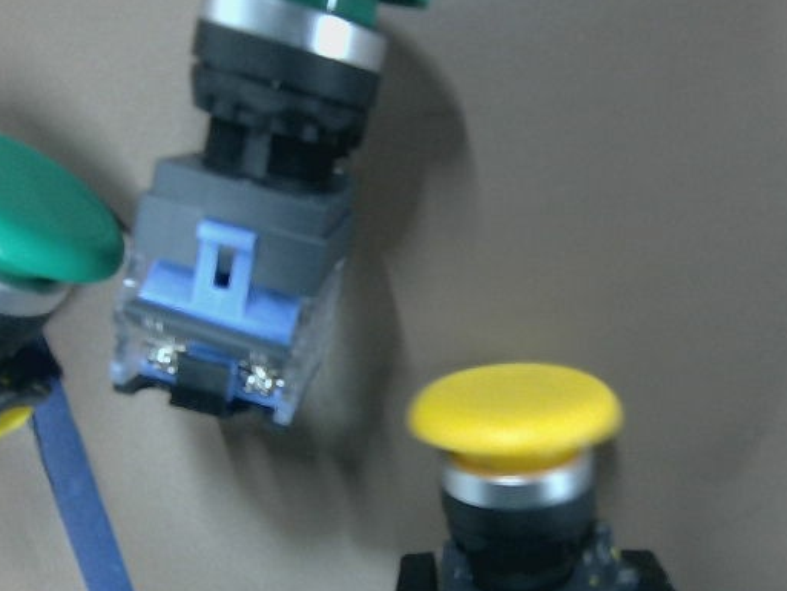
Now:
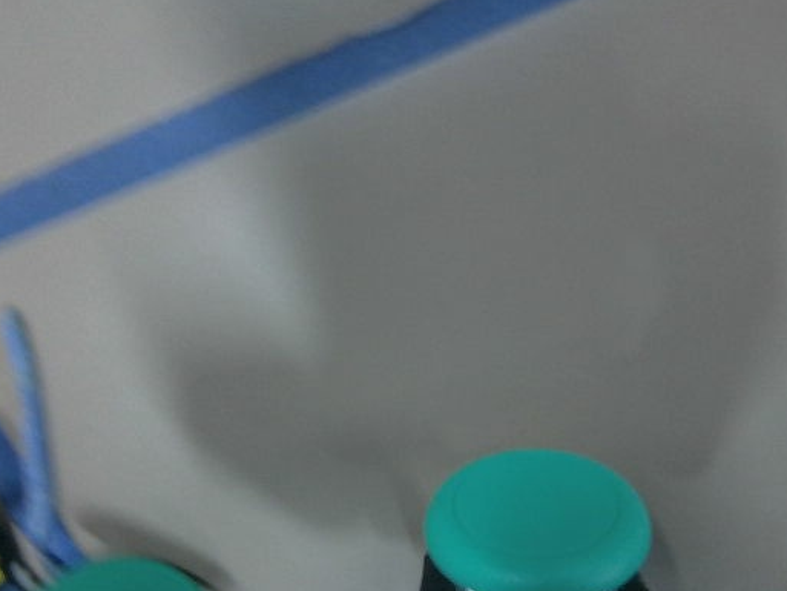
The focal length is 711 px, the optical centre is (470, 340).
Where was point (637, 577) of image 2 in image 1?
on the gripper
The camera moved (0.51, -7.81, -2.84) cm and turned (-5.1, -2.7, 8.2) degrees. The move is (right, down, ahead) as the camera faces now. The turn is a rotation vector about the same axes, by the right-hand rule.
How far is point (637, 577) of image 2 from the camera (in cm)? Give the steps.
In image 1: it moves with the camera, so can't triangulate
Depth by eye ≈ 14.0 cm
